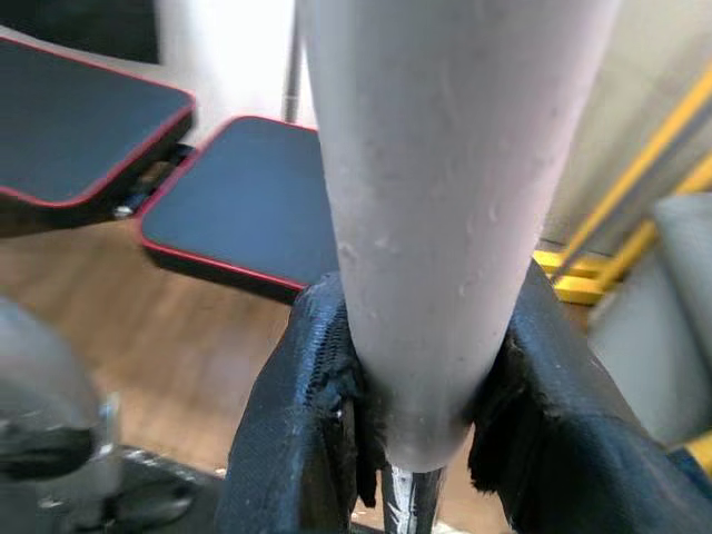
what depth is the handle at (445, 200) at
0.055 metres

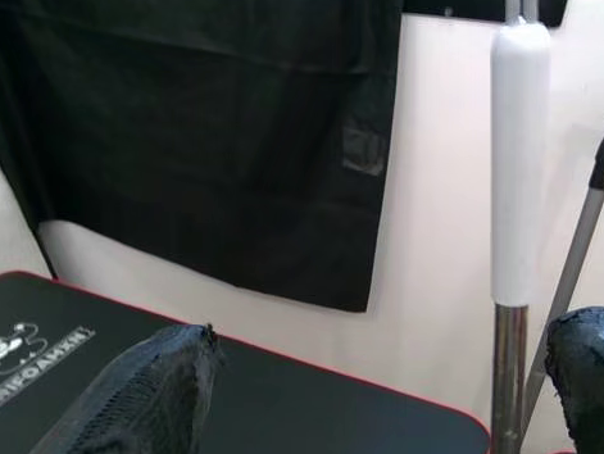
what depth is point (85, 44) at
0.809 metres

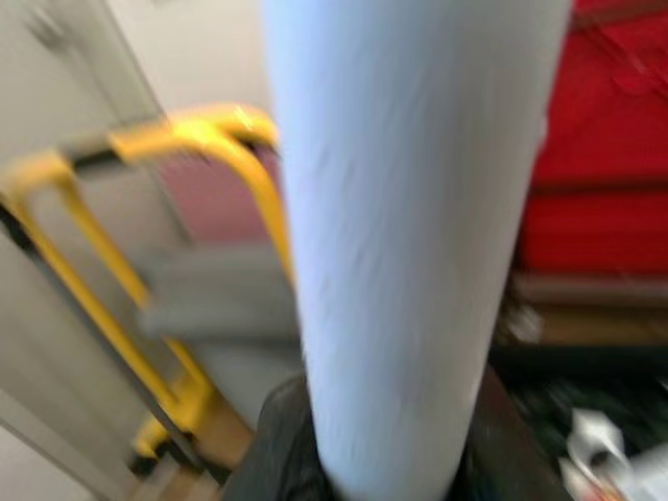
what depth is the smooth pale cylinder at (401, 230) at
0.046 metres

